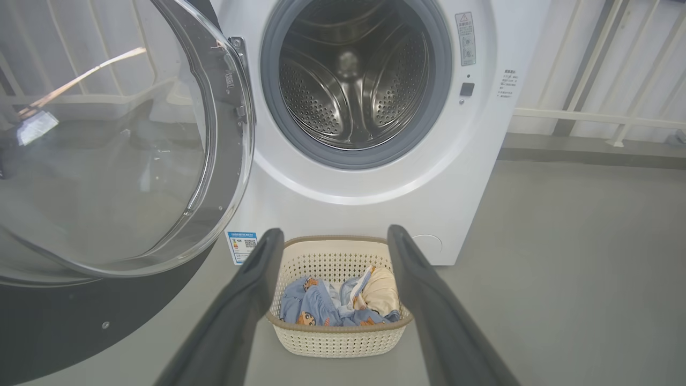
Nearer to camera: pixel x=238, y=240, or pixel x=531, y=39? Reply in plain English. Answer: Pixel x=531, y=39 is nearer the lens.
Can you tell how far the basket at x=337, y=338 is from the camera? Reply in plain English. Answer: Depth: 445mm.
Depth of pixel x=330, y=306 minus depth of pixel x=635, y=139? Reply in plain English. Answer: Close to -810mm.
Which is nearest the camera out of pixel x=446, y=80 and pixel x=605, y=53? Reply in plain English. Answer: Pixel x=446, y=80 is nearer the lens.
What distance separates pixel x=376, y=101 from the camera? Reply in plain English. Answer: Somewhere near 526mm.
